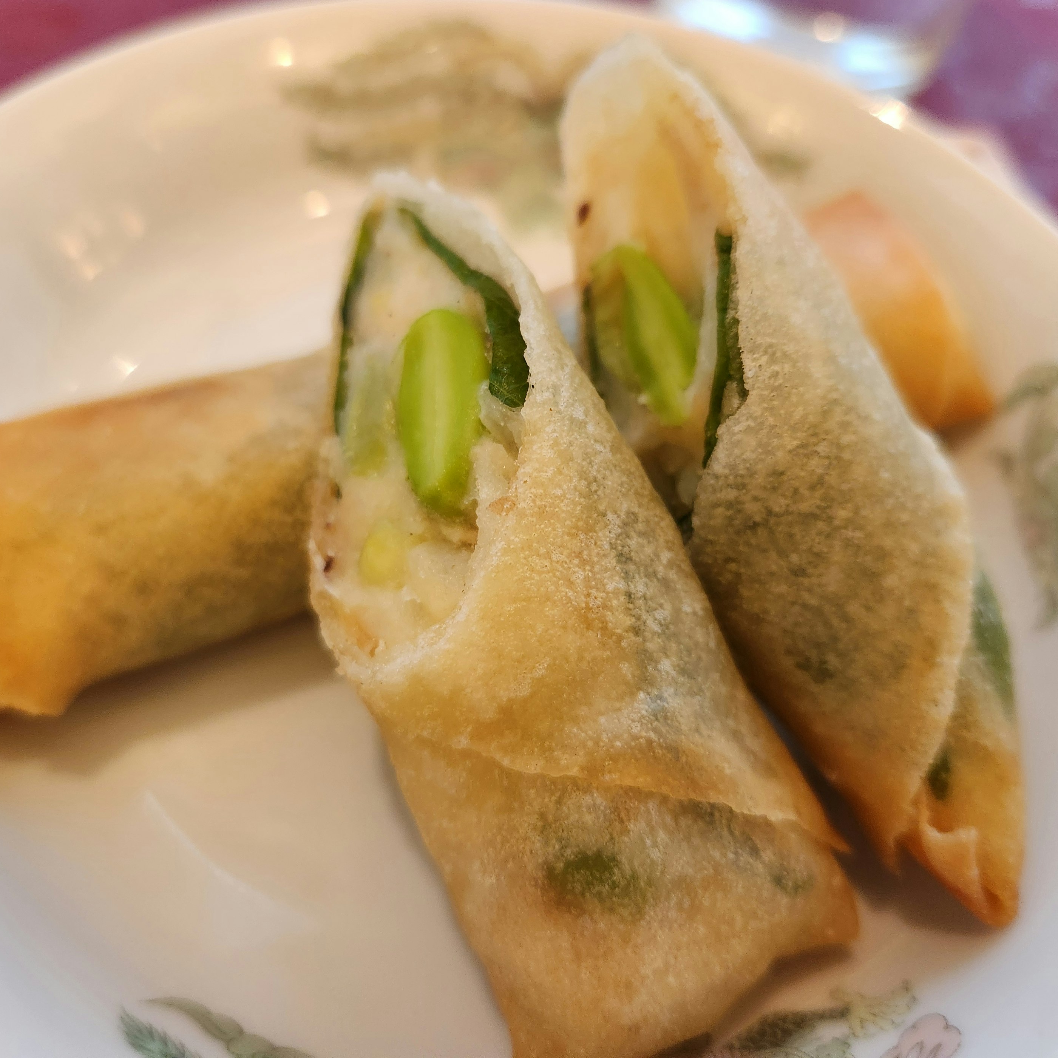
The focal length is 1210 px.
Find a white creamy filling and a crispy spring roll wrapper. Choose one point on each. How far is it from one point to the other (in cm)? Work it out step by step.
White creamy filling: pixel (380, 497), depth ≈ 10.7 cm
Crispy spring roll wrapper: pixel (793, 467), depth ≈ 10.2 cm
Difference across the image ≈ 3.6 cm
Depth difference = 10.7 - 10.2 = 0.5 cm
Distance = √(difference across the image² + depth difference²) = √(3.6² + 0.5²) = 3.6 cm
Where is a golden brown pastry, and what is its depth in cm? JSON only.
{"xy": [101, 535], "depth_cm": 11.4}
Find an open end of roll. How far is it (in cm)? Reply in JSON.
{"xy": [414, 429], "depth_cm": 10.2}
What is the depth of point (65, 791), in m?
0.111
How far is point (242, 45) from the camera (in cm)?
15.2
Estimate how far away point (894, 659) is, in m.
0.103
